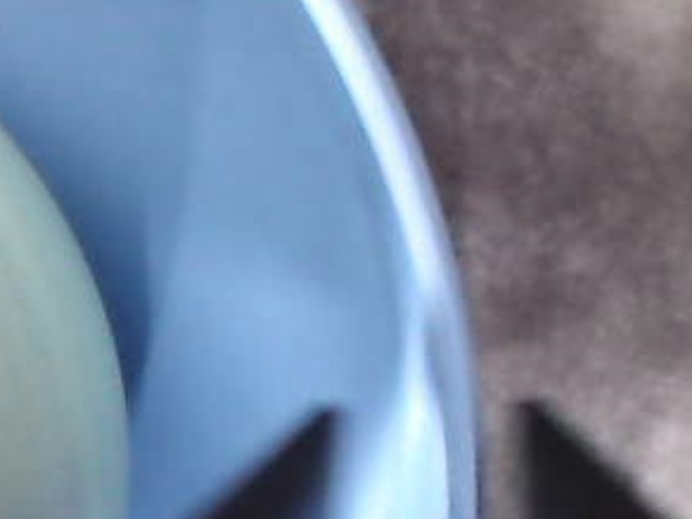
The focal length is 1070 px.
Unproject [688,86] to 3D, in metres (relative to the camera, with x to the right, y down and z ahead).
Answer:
(0.037, -0.019, 0.112)

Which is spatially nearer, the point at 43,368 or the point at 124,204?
the point at 43,368

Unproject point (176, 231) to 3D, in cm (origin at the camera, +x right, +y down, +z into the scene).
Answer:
(-2.2, -0.4, 14.0)

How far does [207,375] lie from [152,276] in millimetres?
15

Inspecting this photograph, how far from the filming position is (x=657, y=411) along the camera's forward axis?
12.5 centimetres

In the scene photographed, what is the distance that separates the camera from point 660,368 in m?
0.123

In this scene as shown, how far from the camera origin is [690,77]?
0.367ft

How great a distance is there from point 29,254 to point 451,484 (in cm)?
5.3

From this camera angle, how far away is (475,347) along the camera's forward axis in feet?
0.437

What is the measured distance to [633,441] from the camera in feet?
0.418

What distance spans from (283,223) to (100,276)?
32 millimetres

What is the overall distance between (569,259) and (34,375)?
2.38 inches

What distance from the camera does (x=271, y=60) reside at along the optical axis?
0.123 meters

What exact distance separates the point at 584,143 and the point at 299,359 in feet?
0.147

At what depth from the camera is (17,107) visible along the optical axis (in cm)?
14.7

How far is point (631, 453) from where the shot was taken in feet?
0.417

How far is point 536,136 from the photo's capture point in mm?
122

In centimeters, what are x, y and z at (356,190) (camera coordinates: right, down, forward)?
(0.1, -0.8, 12.3)

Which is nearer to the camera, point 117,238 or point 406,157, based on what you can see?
point 406,157

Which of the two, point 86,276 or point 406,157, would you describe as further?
point 86,276

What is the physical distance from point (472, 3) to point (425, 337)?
1.53 inches
